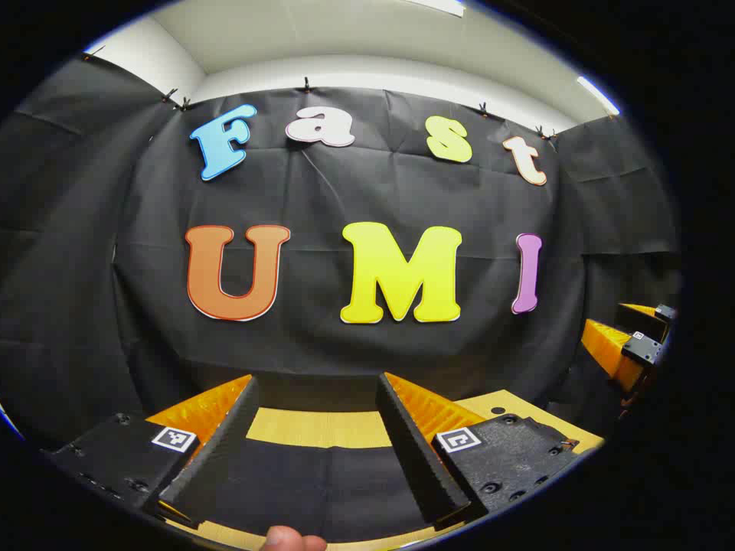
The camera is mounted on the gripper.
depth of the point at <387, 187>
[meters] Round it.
0.65
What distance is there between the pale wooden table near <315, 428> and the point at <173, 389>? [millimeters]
480
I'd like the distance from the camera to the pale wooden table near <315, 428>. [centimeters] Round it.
52
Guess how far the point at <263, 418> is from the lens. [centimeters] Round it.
52
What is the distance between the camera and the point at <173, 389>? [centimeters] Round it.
51
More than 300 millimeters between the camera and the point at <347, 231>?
yes
